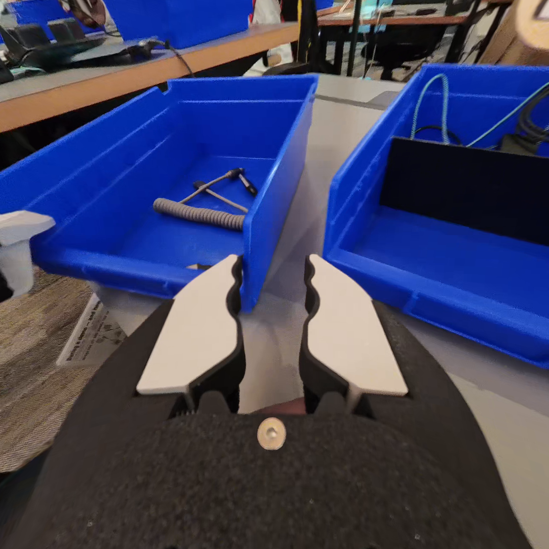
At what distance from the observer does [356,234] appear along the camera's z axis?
228 mm

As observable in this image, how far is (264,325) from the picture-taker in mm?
194

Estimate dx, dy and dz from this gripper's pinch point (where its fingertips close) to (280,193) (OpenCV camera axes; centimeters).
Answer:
(0.6, -5.9, 5.0)

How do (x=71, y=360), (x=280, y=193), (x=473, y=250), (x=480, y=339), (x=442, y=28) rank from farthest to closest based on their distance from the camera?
(x=442, y=28)
(x=71, y=360)
(x=473, y=250)
(x=280, y=193)
(x=480, y=339)

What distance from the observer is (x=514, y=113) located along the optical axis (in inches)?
9.84

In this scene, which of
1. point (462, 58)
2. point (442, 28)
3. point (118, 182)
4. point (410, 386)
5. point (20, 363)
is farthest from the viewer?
point (462, 58)

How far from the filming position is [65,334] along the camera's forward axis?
1.04m

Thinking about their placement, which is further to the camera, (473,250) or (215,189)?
(215,189)

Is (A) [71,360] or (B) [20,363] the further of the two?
(B) [20,363]

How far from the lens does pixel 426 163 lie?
0.719ft

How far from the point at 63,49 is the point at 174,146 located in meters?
0.39

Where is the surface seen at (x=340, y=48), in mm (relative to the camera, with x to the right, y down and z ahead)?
(642, -2191, 2233)

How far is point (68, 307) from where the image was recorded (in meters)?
1.14

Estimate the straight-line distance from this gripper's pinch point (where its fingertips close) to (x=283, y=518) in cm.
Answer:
11.6

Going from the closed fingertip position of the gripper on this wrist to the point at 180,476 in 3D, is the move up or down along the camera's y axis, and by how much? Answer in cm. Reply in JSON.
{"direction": "down", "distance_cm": 4.7}

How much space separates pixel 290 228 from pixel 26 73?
661mm

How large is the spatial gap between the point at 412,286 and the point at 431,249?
0.367 feet

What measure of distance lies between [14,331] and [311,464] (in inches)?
63.77

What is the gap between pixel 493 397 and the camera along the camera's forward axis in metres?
0.15

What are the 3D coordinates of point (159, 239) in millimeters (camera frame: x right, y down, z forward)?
(-135, -41, 269)

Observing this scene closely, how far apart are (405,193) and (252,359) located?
0.23 metres

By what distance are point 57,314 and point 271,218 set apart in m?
1.43

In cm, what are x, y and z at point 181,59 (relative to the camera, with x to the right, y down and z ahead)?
(-18.2, -42.4, 45.4)

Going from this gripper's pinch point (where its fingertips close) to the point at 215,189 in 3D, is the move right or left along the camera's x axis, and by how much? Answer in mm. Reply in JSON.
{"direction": "left", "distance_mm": 82}

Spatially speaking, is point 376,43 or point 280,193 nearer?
point 280,193

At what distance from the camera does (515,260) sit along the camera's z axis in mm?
213

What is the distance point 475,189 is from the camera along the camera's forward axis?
0.702 feet
